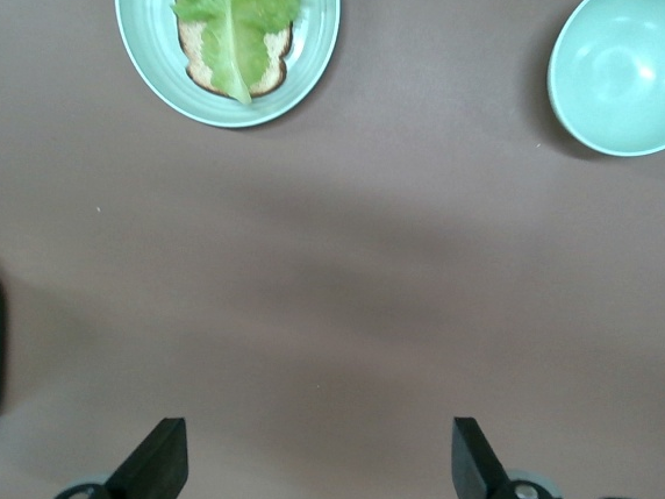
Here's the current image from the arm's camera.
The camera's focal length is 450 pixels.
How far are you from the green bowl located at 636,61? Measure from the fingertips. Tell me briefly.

approx 40.3cm

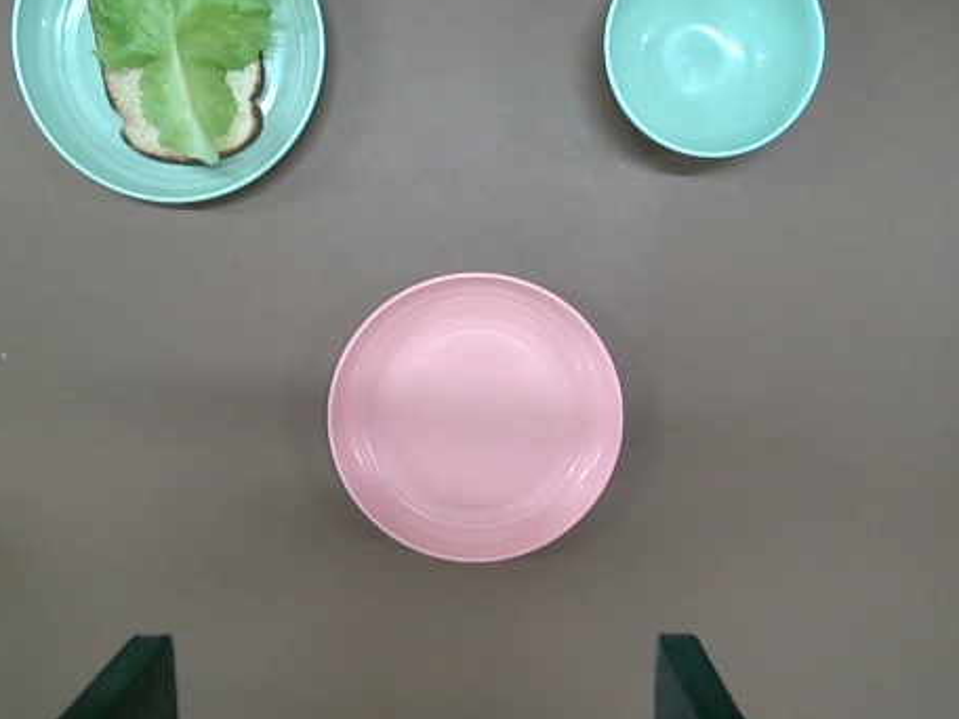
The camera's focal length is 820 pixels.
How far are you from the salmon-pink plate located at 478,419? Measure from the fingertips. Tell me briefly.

approx 40.3cm

